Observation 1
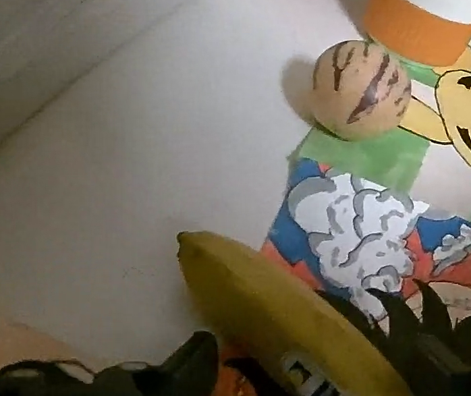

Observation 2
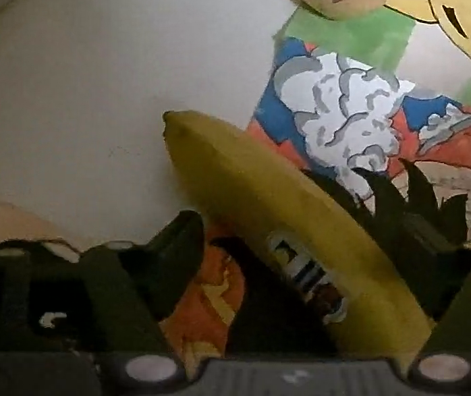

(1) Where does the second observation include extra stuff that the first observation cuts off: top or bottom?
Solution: Bottom
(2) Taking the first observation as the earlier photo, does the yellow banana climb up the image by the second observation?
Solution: Yes
